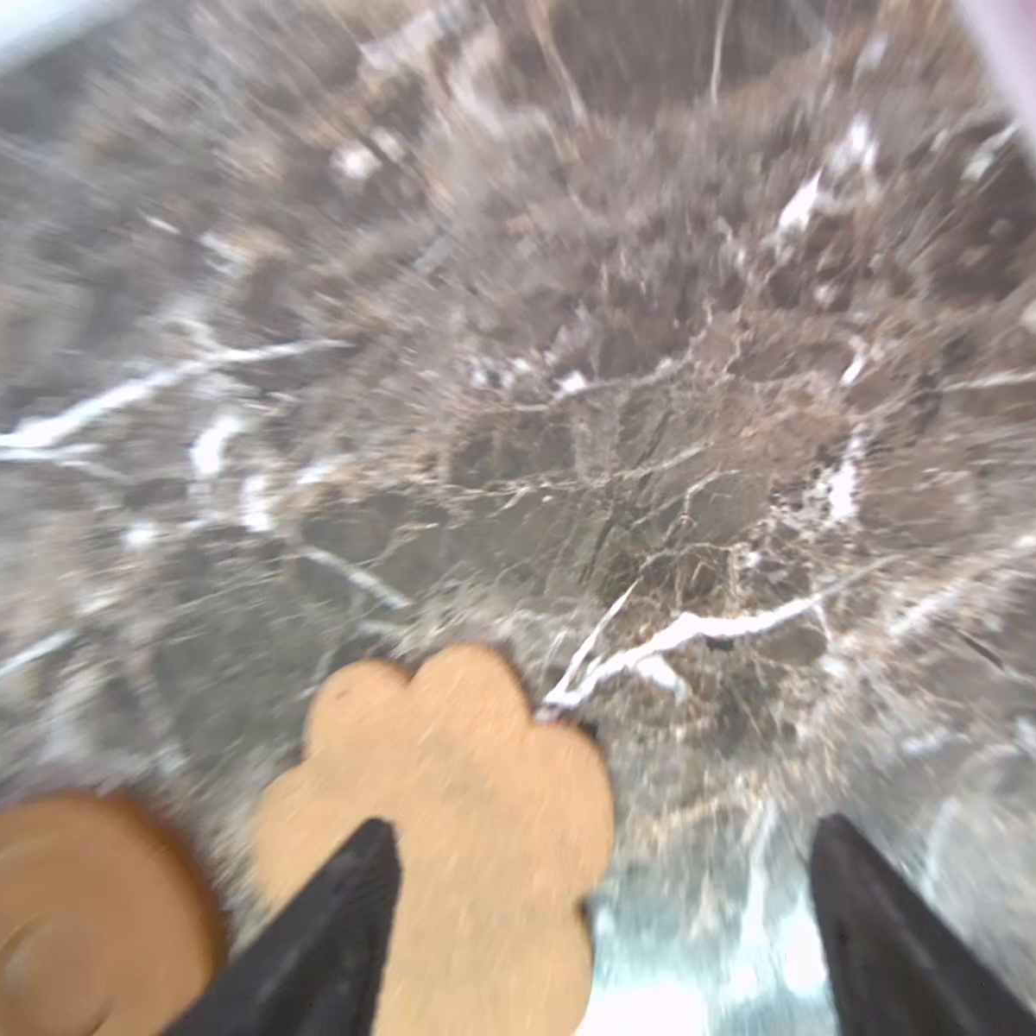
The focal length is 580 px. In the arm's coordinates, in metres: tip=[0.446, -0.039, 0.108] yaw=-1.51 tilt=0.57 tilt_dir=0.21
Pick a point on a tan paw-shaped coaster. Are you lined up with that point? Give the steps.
Tan paw-shaped coaster: at (428, 753)
Spot straight below the gripper: (619, 712)
Error right in the picture ≈ -0.061 m
Error up in the picture ≈ -0.012 m
Picture right, in the arm's axes = (cos(yaw), sin(yaw)) = (cos(-1.51), sin(-1.51)) = (0.061, -0.998)
Picture up, in the arm's axes = (-sin(yaw), cos(yaw)) = (0.998, 0.061)
Move = error right × picture right + error up × picture up = -0.061 × (0.061, -0.998) + (-0.012) × (0.998, 0.061) = (-0.016, 0.060) m
New position = tip + move = (0.446, -0.039) + (-0.016, 0.060) = (0.430, 0.021) m
Distance to move = √((-0.016)² + 0.060²) = 0.062 m
Lined up (within 0.02 m)? 0.062 ≥ 0.02, so no
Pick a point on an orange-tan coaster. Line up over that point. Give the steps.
Orange-tan coaster: at (60, 933)
Spot straight below the gripper: (619, 712)
Error right in the picture ≈ -0.182 m
Error up in the picture ≈ -0.067 m
Picture right, in the arm's axes = (cos(yaw), sin(yaw)) = (cos(-1.51), sin(-1.51)) = (0.061, -0.998)
Picture up, in the arm's axes = (-sin(yaw), cos(yaw)) = (0.998, 0.061)
Move = error right × picture right + error up × picture up = -0.182 × (0.061, -0.998) + (-0.067) × (0.998, 0.061) = (-0.078, 0.178) m
New position = tip + move = (0.446, -0.039) + (-0.078, 0.178) = (0.368, 0.139) m
Distance to move = √((-0.078)² + 0.178²) = 0.194 m
Lined up already (within 0.02 m)? 0.194 ≥ 0.02, so no
